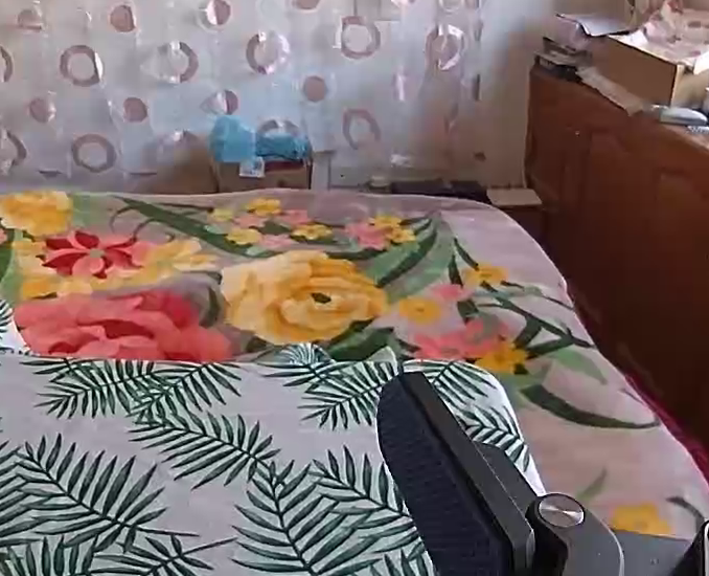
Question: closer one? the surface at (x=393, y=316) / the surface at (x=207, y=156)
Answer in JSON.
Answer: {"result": "surface at (x=393, y=316)"}

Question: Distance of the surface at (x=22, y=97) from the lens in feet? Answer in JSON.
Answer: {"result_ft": 6.5}

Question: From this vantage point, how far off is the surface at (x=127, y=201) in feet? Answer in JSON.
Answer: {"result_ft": 4.9}

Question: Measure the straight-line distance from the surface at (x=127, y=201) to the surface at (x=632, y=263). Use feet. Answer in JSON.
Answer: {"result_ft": 4.4}

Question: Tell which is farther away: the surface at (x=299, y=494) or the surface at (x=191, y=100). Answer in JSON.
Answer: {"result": "surface at (x=191, y=100)"}

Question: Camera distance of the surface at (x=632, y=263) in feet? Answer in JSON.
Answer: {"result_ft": 5.8}

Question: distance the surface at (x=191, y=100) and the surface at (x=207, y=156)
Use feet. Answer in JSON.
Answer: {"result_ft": 0.7}

